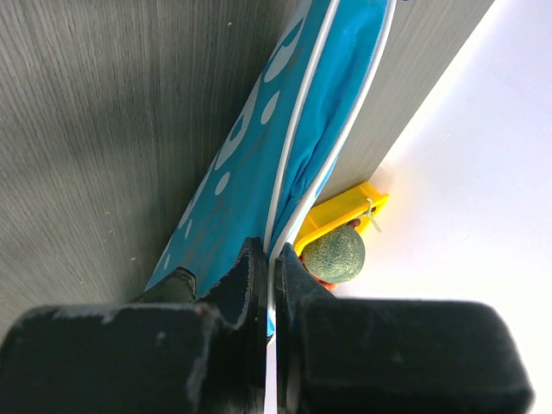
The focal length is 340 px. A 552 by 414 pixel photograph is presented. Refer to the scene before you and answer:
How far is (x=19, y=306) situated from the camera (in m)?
0.364

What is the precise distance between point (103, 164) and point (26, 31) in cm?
11.7

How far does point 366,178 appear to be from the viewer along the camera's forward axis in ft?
2.395

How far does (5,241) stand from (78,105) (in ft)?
0.483

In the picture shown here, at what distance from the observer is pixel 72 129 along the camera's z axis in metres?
0.241

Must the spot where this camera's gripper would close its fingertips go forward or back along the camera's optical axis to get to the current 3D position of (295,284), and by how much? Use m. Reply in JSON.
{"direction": "back", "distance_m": 0.054}

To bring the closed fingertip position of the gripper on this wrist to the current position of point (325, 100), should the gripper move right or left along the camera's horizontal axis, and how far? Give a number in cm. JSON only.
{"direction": "right", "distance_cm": 2.3}

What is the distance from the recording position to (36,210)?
0.278 meters

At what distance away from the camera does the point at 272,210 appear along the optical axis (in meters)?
0.140

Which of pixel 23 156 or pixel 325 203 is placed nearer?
pixel 23 156

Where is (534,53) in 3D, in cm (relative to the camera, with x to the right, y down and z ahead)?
(35.3, -21.2, 45.9)

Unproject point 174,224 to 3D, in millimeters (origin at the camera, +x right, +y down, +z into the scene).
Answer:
(-127, 20, 419)

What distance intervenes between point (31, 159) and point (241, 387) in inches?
10.00

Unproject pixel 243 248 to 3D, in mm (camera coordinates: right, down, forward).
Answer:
(-13, 16, 134)

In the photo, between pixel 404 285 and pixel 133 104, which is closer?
pixel 133 104

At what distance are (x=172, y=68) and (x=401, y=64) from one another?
1.043 ft

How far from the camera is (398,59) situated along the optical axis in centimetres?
42.6

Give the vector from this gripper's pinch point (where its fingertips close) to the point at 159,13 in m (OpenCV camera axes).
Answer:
(-0.071, -0.143, 0.065)

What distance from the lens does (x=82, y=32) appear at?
0.196 metres

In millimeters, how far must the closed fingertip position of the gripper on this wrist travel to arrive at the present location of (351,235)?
510

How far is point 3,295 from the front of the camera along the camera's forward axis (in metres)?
0.335

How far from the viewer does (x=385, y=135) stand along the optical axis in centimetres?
59.8

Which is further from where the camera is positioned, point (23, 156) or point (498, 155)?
point (498, 155)

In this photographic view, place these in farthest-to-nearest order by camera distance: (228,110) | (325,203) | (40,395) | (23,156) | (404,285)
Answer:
(404,285), (325,203), (228,110), (23,156), (40,395)

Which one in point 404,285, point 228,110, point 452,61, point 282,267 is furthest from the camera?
point 404,285

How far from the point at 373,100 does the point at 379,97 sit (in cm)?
1.2

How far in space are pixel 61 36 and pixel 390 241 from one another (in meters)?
0.744
